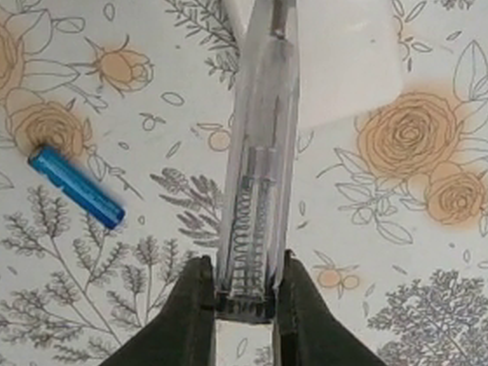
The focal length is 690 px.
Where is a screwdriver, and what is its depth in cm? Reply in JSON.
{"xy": [265, 108], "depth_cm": 12.9}
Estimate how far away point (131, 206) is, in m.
0.280
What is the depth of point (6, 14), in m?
0.232
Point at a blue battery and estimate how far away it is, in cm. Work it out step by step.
Pixel: (72, 182)
Opposite edges: (36, 151), (120, 222)
Size in pixels = sqrt((120 - 36)**2 + (222 - 151)**2) = 110 px
Real size ~ 4.3 cm
Distance from the camera = focal length * real size / size in pixels = 690 * 4.3 / 110 = 27.0 cm
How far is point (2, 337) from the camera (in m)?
0.310
